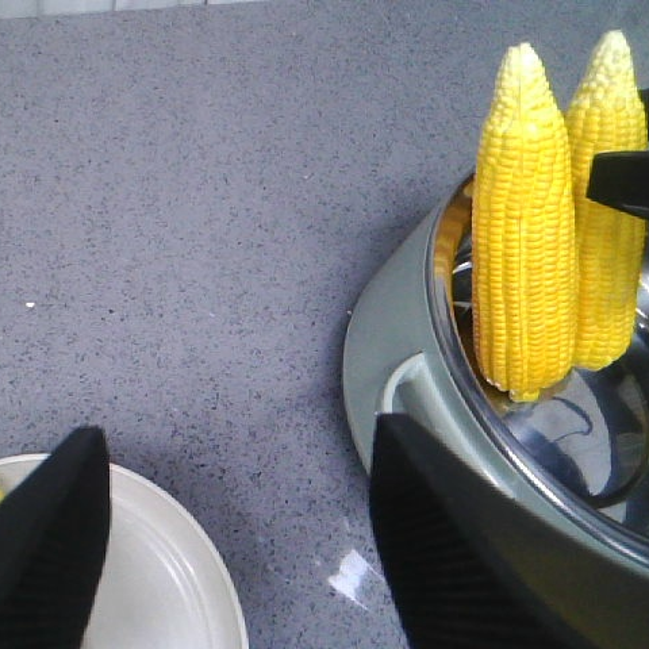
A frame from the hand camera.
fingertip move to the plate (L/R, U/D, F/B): left 34mm, down 192mm, forward 156mm
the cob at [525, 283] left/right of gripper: right
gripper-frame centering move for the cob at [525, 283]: right 144mm, down 46mm
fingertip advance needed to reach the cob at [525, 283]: 208mm
